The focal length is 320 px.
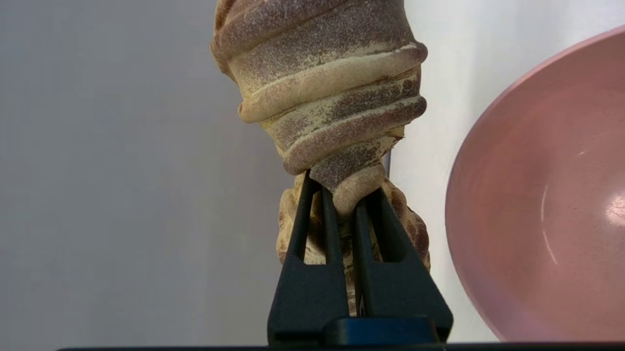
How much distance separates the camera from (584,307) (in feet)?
0.49

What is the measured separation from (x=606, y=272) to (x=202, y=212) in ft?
1.21

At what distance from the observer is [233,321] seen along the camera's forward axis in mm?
409

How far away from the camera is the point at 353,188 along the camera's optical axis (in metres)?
0.10

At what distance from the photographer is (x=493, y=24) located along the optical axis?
22.9 centimetres

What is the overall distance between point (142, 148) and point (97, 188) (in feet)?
0.20

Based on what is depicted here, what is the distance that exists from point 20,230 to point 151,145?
0.15 m

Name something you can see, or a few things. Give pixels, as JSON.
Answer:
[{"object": "long bread", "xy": [327, 92]}]

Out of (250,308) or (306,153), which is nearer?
(306,153)

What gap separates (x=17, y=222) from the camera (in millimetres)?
317

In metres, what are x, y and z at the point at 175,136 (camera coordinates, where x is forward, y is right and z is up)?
(0.377, -0.170, 0.052)

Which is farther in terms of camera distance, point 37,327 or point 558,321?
point 37,327

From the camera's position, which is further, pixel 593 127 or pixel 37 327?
pixel 37 327

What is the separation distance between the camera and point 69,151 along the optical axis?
0.33 m

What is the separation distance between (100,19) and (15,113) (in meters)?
0.13

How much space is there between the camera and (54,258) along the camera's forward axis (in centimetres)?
33.0

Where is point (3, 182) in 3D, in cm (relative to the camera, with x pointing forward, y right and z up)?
(31.2, -31.4, -0.2)

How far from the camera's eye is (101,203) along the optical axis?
341 mm
